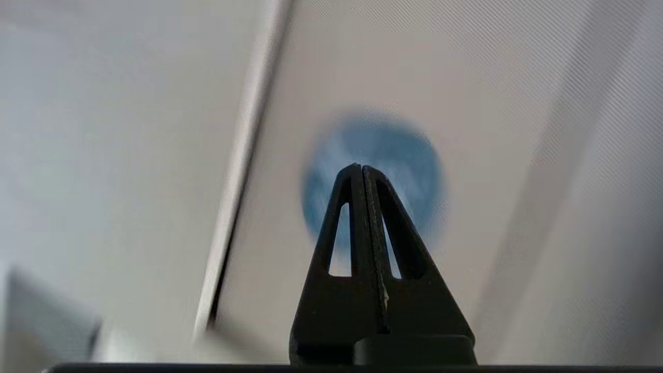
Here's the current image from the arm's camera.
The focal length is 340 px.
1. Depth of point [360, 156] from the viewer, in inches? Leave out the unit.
8.0
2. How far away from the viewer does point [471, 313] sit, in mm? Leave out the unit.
182
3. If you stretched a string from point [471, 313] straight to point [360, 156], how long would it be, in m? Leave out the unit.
0.108
